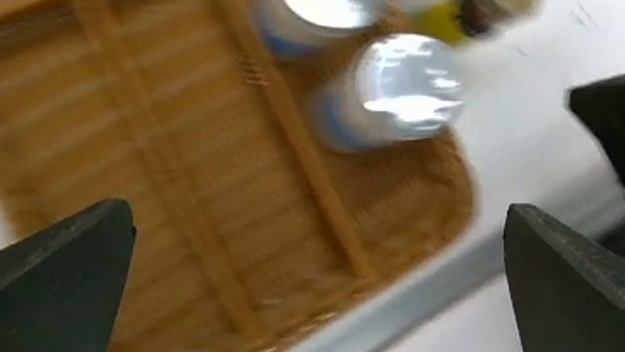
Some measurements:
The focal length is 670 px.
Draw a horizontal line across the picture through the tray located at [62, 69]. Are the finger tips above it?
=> No.
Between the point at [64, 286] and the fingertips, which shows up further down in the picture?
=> The point at [64, 286] is further down in the picture.
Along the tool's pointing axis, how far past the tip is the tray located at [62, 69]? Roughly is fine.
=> The tray located at [62, 69] is 24 centimetres ahead.
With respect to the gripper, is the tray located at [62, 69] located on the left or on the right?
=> For the tray located at [62, 69], it's left.
